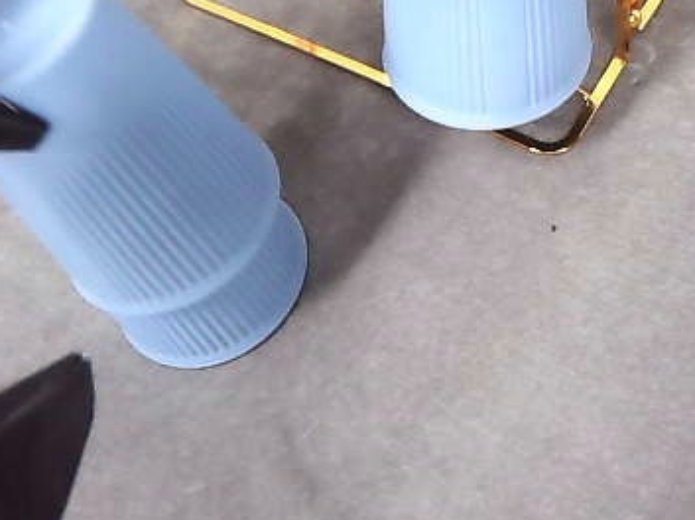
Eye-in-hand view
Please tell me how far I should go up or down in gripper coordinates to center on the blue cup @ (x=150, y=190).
0.033 m down

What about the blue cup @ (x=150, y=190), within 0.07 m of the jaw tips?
no

